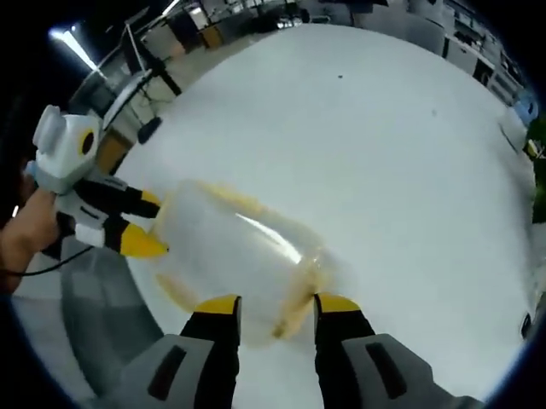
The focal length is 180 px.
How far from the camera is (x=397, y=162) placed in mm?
199

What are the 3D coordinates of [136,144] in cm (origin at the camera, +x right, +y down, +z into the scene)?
(-46.1, -21.5, 43.9)

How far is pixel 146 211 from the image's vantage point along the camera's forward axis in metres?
0.184

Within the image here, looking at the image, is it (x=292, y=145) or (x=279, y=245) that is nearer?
(x=279, y=245)

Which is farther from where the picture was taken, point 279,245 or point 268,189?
point 268,189

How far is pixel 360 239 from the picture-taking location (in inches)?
7.18

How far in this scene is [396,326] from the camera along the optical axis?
0.438 ft

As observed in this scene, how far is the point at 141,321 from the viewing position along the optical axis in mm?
205

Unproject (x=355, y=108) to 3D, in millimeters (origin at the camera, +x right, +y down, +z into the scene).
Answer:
(134, -170, 250)

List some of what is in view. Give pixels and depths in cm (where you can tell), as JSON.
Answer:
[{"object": "yellow latch", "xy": [294, 311]}, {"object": "container", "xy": [239, 247], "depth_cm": 19.1}]

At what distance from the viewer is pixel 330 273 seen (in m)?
0.179

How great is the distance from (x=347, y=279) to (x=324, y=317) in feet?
0.372

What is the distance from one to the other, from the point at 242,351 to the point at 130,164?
1.825 ft

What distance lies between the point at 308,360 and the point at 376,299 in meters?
0.102

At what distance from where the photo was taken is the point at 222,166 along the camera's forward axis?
0.273 metres

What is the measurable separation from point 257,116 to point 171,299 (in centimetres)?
34.1

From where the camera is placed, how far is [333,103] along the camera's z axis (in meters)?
0.265

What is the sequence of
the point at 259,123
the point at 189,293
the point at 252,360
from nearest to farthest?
the point at 252,360 < the point at 189,293 < the point at 259,123
